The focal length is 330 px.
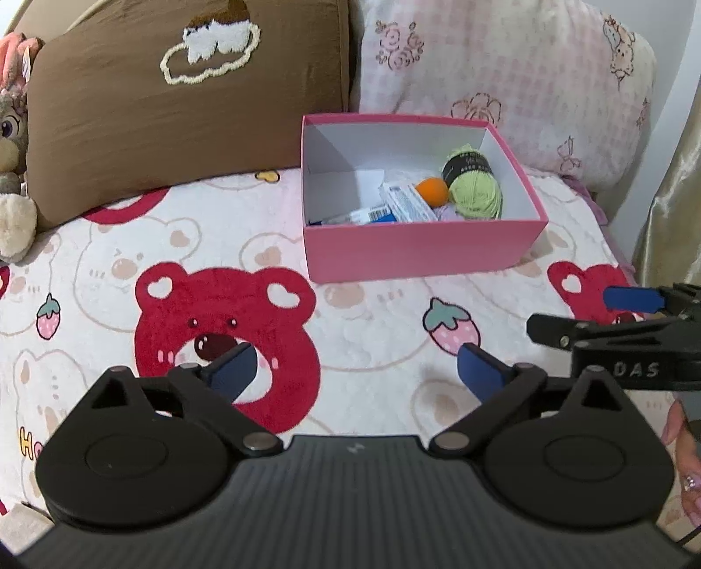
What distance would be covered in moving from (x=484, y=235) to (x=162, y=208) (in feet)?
1.546

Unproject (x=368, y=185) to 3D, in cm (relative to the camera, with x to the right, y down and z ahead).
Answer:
(2.2, -13.3, 49.8)

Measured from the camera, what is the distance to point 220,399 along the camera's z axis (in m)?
0.076

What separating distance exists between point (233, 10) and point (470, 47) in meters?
0.348

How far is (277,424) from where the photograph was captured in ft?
1.010

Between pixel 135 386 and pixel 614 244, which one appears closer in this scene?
pixel 135 386

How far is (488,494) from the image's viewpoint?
0.044 metres

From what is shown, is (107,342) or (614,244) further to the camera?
(614,244)

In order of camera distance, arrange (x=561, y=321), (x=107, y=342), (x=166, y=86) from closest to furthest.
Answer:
(x=561, y=321), (x=107, y=342), (x=166, y=86)

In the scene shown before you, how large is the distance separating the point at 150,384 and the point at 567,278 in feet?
1.700

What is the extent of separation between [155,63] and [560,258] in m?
0.689

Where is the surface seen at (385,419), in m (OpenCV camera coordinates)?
(0.033, 0.158, 0.318)

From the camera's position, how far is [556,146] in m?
0.497

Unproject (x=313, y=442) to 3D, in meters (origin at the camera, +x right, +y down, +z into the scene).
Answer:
(-0.008, 0.036, 0.061)

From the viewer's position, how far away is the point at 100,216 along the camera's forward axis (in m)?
0.439

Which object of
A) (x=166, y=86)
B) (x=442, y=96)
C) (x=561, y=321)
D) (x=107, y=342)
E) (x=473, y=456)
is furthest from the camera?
(x=442, y=96)

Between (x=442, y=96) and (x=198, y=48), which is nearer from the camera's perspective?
(x=198, y=48)

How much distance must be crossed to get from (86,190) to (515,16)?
0.750m

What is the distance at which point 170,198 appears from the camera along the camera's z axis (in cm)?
46.5

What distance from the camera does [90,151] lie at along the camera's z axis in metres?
0.374

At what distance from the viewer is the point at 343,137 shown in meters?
0.455

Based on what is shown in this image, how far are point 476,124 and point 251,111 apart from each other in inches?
13.40

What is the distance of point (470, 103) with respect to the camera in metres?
0.458
